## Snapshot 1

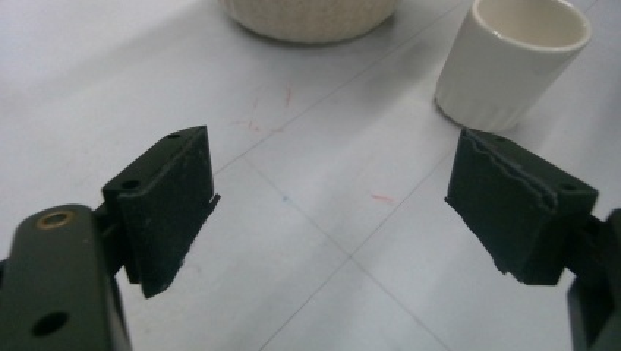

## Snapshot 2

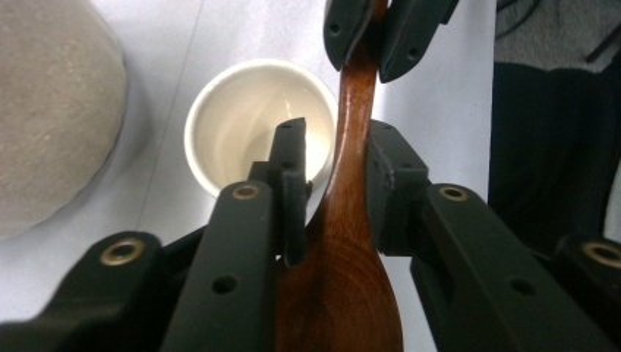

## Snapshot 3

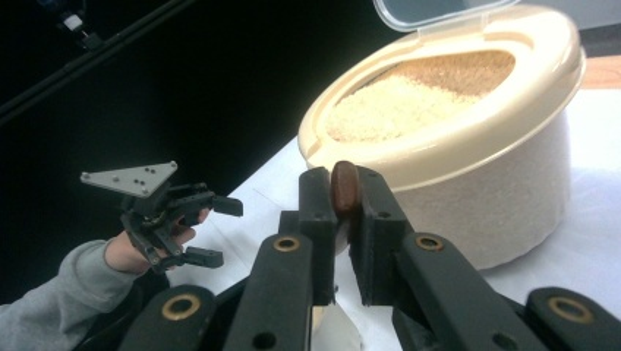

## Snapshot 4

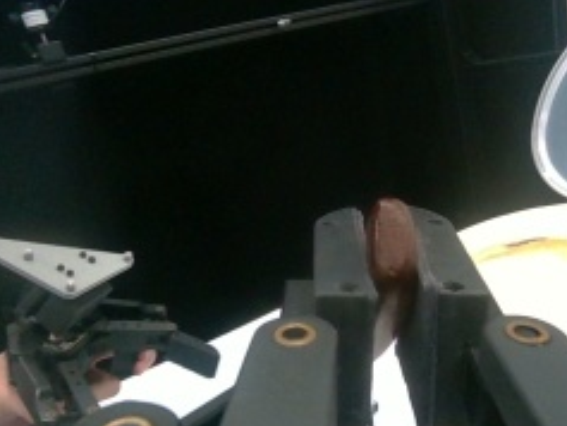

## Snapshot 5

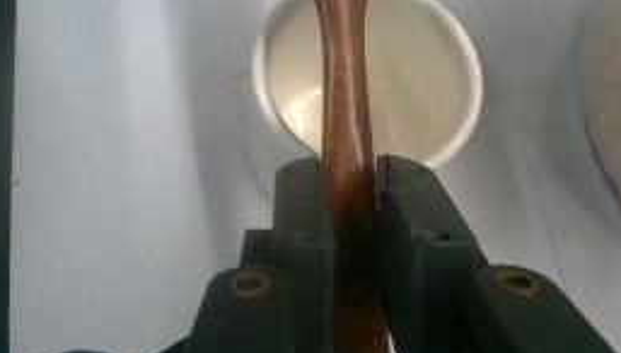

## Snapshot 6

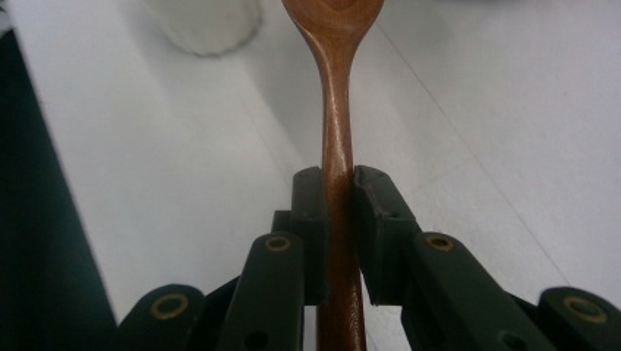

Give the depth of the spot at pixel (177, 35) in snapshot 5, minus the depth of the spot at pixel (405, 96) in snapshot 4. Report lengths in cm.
-127.5 cm.
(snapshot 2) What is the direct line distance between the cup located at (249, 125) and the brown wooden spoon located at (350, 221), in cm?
9.5 cm.
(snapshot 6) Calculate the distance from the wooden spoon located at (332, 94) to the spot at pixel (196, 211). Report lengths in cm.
10.5 cm.
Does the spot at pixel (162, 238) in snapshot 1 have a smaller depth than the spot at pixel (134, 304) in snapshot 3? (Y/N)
Y.
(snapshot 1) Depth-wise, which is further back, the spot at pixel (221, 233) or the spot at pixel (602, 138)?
The spot at pixel (602, 138).
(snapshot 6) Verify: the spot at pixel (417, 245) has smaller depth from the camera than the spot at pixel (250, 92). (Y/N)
Y.
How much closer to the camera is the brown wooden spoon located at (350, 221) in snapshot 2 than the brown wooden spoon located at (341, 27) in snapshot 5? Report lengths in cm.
2.3 cm.
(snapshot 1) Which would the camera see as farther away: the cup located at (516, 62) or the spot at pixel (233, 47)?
The spot at pixel (233, 47).
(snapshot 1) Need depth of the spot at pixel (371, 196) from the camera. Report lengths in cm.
18.9 cm.
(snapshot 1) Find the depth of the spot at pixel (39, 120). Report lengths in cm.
21.0 cm.
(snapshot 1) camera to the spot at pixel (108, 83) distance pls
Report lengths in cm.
23.3 cm.
